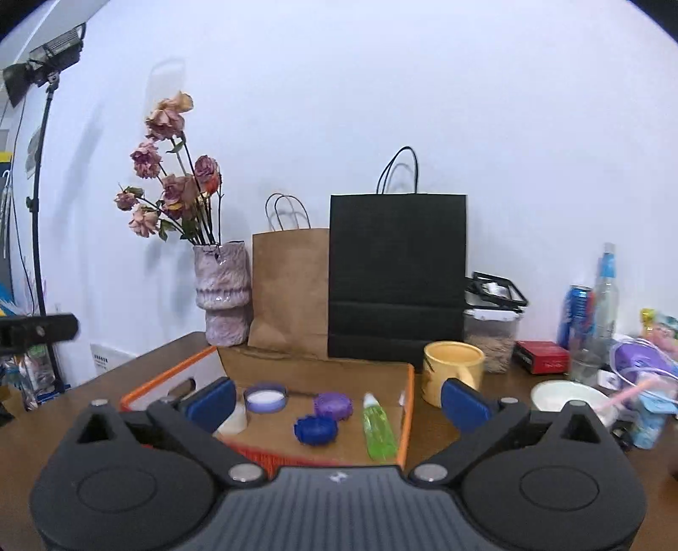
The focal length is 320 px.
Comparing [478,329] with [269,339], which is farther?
[269,339]

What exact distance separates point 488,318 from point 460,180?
0.938 feet

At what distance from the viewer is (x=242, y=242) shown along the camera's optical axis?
691mm

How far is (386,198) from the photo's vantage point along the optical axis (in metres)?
0.530

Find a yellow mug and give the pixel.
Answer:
[452, 373]

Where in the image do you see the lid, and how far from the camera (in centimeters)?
[266,397], 44.5 centimeters

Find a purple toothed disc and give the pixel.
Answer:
(333,405)

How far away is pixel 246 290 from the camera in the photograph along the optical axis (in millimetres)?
705

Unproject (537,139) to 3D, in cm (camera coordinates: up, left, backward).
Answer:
(34.8, -41.2, -49.9)

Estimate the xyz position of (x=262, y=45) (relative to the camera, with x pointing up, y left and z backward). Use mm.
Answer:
(694, 208, -611)

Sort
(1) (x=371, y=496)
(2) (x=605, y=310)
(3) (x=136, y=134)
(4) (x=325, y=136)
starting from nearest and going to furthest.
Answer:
(1) (x=371, y=496) → (2) (x=605, y=310) → (4) (x=325, y=136) → (3) (x=136, y=134)

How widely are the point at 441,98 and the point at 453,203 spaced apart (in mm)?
271

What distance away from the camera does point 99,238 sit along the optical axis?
3.059ft

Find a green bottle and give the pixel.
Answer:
(378, 428)

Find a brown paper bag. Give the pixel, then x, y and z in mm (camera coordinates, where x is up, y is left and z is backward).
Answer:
[290, 288], at (35, 105, -658)

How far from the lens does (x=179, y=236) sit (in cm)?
81.0

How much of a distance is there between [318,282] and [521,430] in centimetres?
57.2

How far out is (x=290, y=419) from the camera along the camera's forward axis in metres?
0.419

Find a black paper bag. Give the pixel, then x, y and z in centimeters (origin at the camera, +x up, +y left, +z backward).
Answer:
(397, 276), at (5.1, -10.0, -54.7)

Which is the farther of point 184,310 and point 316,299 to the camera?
point 184,310

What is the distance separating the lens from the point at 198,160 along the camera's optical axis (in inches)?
20.71

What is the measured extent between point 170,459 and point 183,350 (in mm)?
698

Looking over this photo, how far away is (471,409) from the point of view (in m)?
0.102
